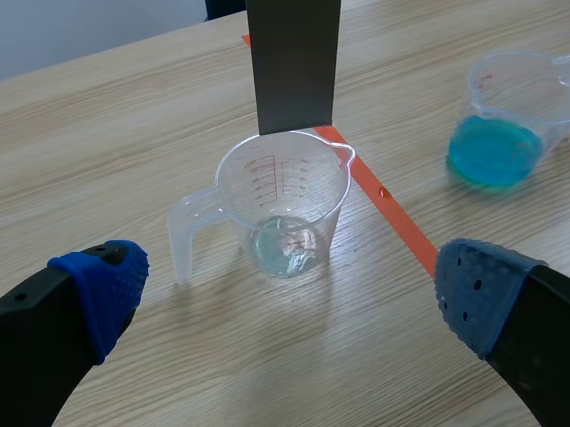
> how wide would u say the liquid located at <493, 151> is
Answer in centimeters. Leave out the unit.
7.0
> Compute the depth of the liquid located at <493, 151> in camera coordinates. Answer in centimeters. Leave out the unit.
33.3
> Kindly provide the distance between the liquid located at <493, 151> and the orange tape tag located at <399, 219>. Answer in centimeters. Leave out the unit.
9.5
